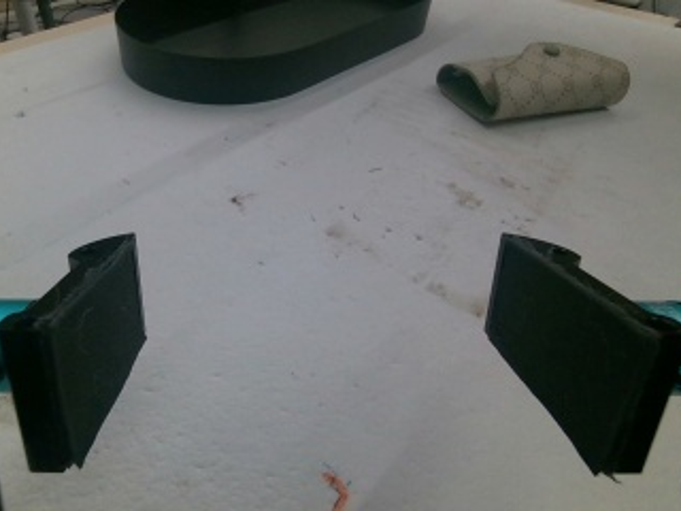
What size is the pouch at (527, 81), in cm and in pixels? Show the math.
True span ≈ 12.2 cm
Opposite edges: (442, 93), (626, 68)
Apparent span = √((626 − 442)² + (93 − 68)²) = 186 px
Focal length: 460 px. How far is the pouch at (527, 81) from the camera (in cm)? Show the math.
Distance from the camera = focal length × true span ÷ apparent span = 460 × 12.2 ÷ 186 = 30.2 cm
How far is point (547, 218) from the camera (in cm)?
23.4
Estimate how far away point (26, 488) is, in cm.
12.8
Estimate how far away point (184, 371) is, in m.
0.16
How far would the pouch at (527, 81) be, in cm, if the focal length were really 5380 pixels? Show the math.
Distance from the camera = focal length × true span ÷ apparent span = 5380 × 12.2 ÷ 186 = 352.9 cm
